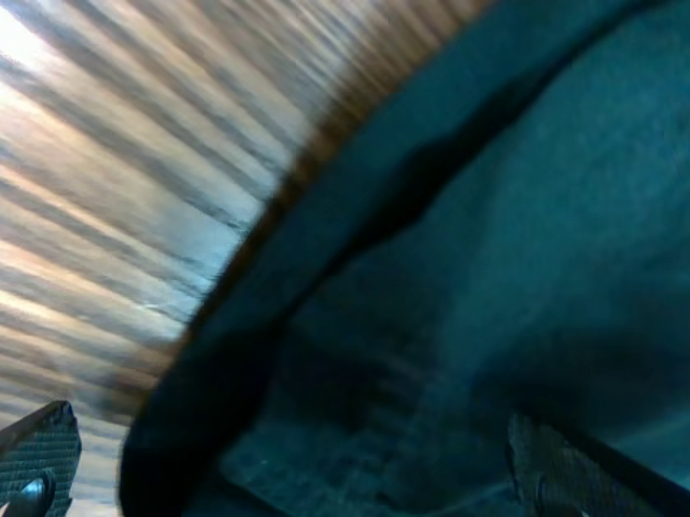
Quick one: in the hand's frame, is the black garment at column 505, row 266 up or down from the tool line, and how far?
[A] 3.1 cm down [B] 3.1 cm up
[B]
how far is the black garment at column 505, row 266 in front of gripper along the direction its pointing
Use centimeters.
1.0 cm.
